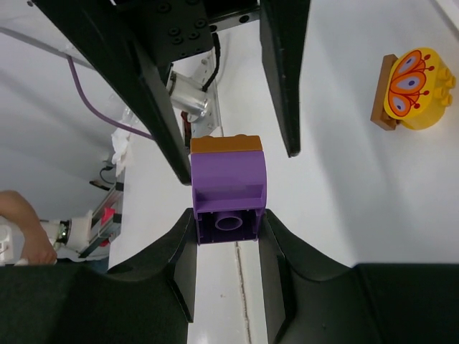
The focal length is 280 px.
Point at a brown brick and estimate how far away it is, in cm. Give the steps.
Location: (381, 97)
Edge pixels: (383, 128), (384, 56)
Apparent size = √((384 − 383)² + (128 − 56)²) = 72 px
Actual size ≈ 6.7 cm
Distance = focal length × actual size ÷ apparent size = 280 × 6.7 ÷ 72 = 26.1 cm
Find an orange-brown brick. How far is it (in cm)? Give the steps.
Location: (226, 145)
Edge pixels: (190, 145), (261, 142)
Apparent size = √((261 − 190)² + (145 − 142)²) = 71 px
Actual size ≈ 3.1 cm
Distance = focal length × actual size ÷ apparent size = 280 × 3.1 ÷ 71 = 12.2 cm
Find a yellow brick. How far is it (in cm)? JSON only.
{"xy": [424, 101], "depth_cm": 22.5}
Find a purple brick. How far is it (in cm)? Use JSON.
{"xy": [229, 193], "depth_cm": 11.8}
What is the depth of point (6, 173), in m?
1.32
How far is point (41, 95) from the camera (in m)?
1.04
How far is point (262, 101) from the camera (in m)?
0.44
